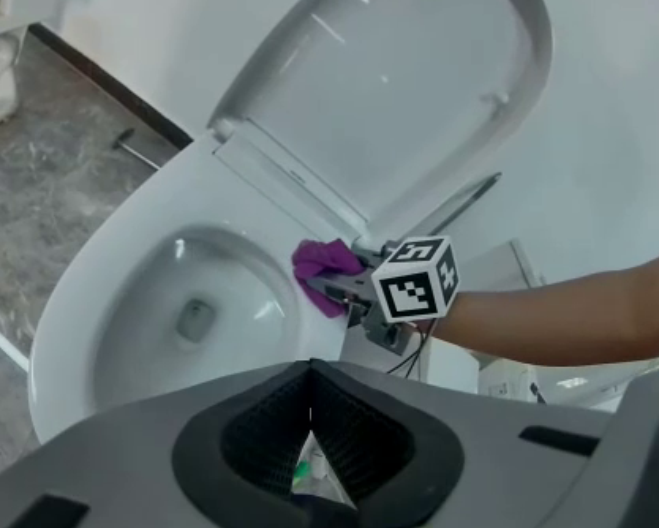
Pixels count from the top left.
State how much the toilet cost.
Can't tell from the photo

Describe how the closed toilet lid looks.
The toilet lid is not closed; it is raised, and it is white and glossy.

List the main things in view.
Toilet, cloth, grippers, marker cube, a person's arm, floor

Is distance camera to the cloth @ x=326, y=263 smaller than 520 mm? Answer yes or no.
yes

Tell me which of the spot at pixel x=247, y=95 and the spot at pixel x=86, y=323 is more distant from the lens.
My answer is the spot at pixel x=247, y=95.

